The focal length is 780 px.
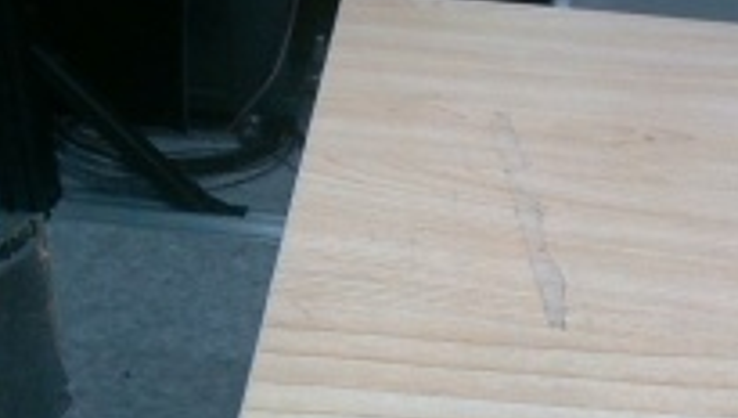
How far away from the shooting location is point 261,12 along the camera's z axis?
1.316 meters

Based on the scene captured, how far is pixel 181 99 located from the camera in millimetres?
1358

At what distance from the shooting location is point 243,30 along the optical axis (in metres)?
1.335

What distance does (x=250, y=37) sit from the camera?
1.342 meters
